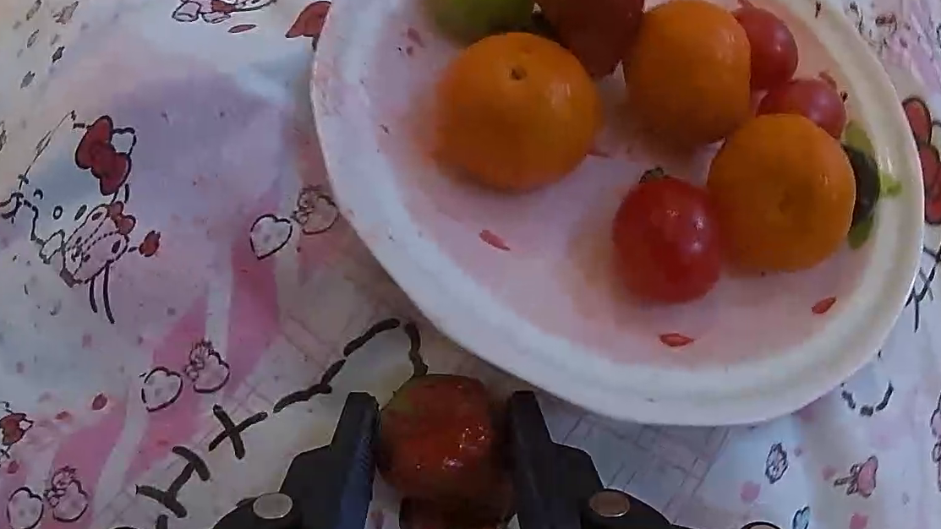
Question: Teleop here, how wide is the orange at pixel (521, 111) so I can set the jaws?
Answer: 4.3 centimetres

